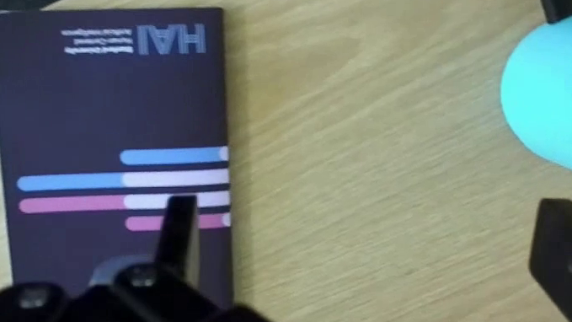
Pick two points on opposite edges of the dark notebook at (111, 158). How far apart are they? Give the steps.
Physical size: about 13.3 cm
Edges: (1, 162), (227, 154)
Size in pixels = sqrt((227 - 1)^2 + (162 - 154)^2) = 226 px
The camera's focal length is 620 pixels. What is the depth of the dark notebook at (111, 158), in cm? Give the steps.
Depth = focal length * physical size / size in pixels = 620 * 13.3 / 226 = 36.5 cm
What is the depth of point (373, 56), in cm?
37.8
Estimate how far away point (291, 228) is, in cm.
39.8
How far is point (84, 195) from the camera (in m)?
0.373
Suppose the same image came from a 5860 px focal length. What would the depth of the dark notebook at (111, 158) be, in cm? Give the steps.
Depth = focal length * physical size / size in pixels = 5860 * 13.3 / 226 = 344.9 cm
